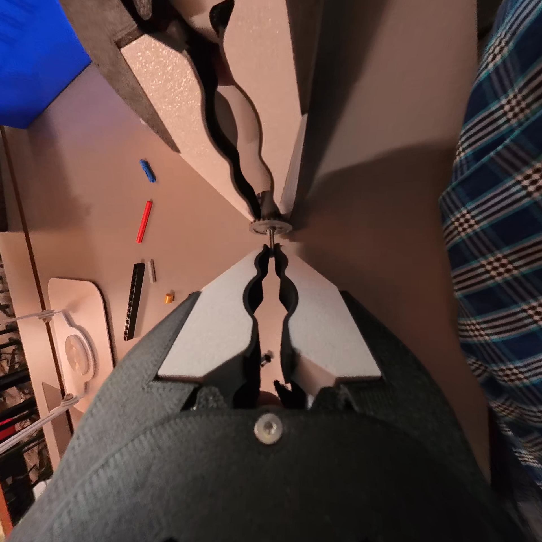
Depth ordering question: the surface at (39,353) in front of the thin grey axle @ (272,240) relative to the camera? No.
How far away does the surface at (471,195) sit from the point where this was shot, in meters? Approximately 0.086 meters.
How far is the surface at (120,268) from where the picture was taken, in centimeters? The depth is 26.7 centimeters.
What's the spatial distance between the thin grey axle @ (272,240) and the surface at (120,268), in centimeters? Around 21.9 centimeters, point to point.
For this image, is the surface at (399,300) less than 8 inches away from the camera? Yes.
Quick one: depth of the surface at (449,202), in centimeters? It's roughly 9.3 centimeters from the lens.
